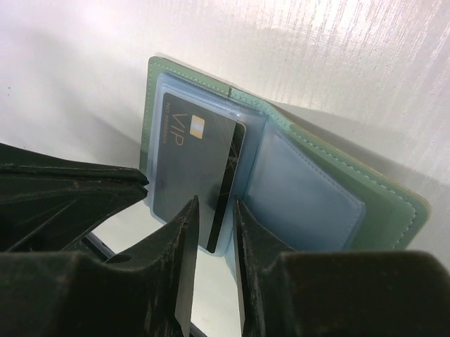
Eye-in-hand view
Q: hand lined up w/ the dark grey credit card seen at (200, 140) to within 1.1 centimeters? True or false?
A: false
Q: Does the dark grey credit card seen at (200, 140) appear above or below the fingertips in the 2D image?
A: above
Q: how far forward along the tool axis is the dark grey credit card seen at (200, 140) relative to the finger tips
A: 2.5 centimeters
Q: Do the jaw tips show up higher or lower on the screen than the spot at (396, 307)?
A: higher
